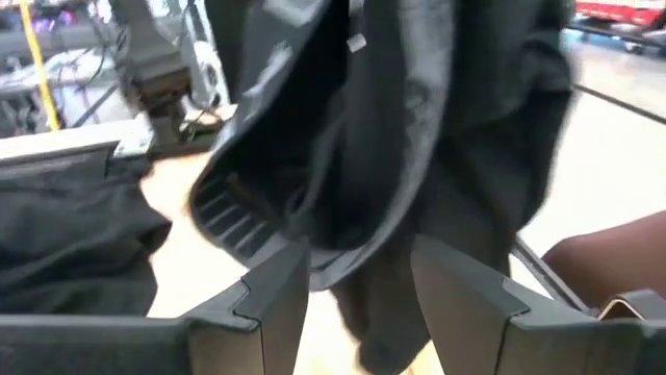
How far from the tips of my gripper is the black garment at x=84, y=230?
around 32.1 centimetres
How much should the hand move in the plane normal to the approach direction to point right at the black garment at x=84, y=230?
24.7 centimetres to the left, 8.7 centimetres down
